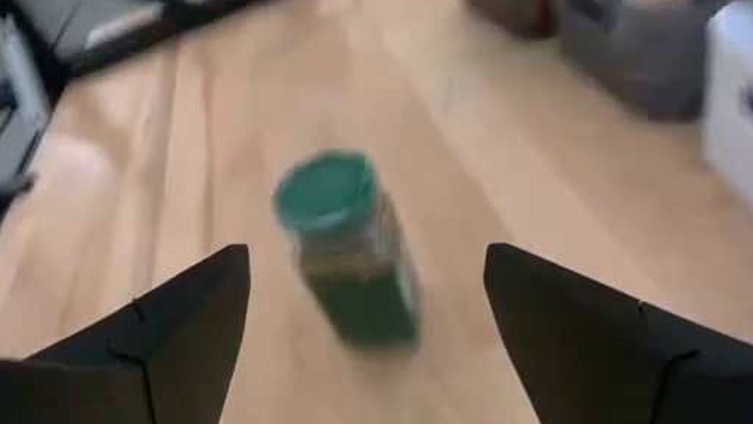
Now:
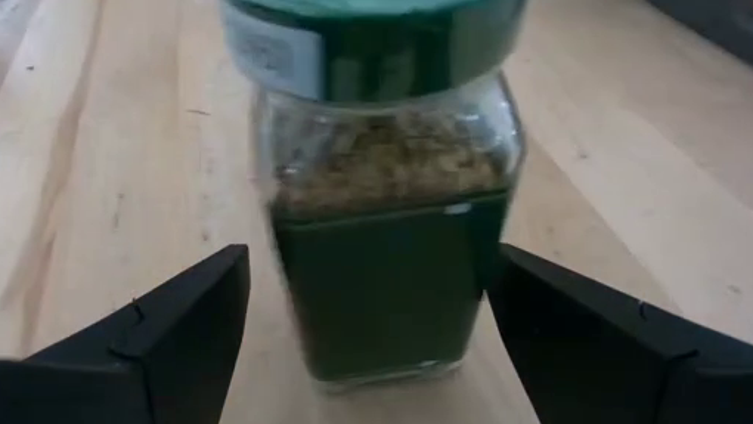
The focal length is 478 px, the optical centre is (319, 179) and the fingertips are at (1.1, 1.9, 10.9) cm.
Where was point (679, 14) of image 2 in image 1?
[586, 69]
